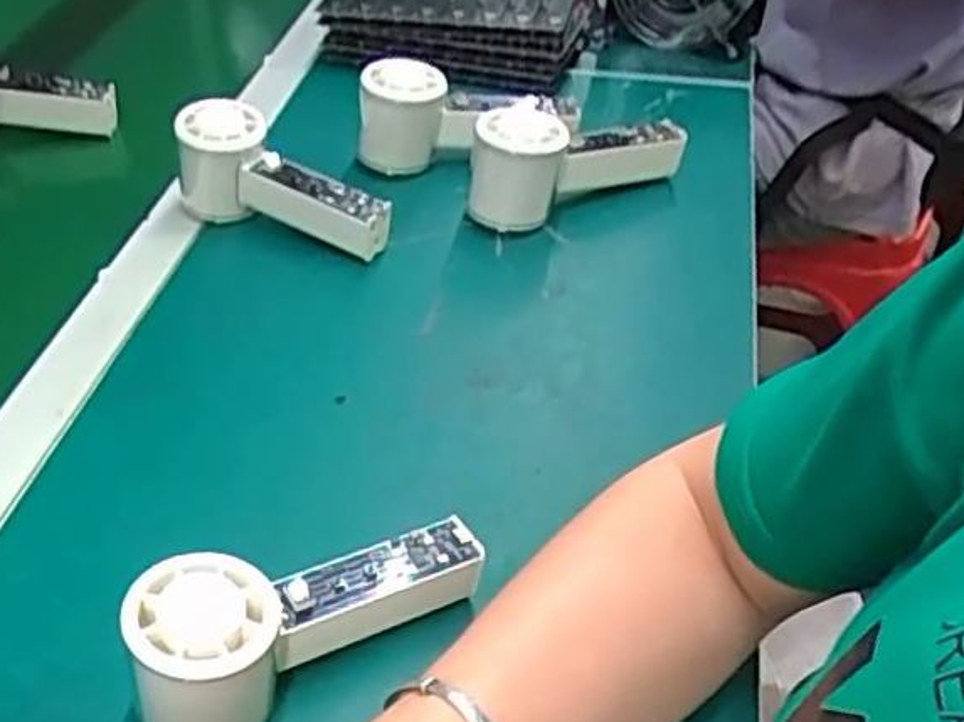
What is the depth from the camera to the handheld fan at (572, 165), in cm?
64.9
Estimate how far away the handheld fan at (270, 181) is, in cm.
62.1
